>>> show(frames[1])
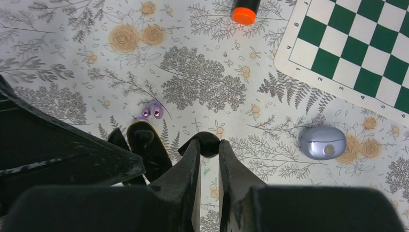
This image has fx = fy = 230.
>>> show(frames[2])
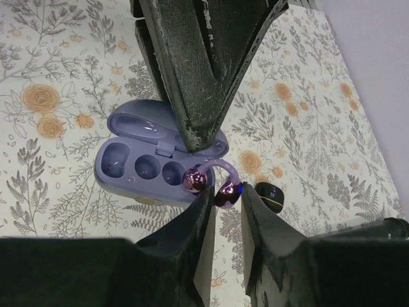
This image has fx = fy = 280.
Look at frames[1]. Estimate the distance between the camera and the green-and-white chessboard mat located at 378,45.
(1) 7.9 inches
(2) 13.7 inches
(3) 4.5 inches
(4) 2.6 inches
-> (2)
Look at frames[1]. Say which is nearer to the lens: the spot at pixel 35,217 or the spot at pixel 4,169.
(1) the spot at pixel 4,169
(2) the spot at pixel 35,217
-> (2)
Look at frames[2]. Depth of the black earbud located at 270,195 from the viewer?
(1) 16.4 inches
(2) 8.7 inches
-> (1)
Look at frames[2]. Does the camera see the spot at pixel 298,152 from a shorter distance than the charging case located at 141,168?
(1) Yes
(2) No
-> (2)
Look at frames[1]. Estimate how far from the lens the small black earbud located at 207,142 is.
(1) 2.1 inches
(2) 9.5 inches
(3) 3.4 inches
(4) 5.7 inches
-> (4)
